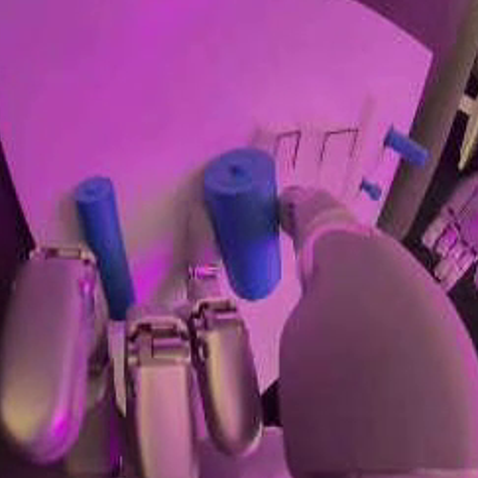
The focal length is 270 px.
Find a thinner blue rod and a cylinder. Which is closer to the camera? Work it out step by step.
Thinner blue rod: at (101, 246), depth: about 8.1 cm
Cylinder: at (242, 221), depth: about 11.2 cm
Depths: 8.1 < 11.2
Answer: thinner blue rod
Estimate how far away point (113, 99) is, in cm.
7.4
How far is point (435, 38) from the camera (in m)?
0.232
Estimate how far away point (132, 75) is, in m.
0.074
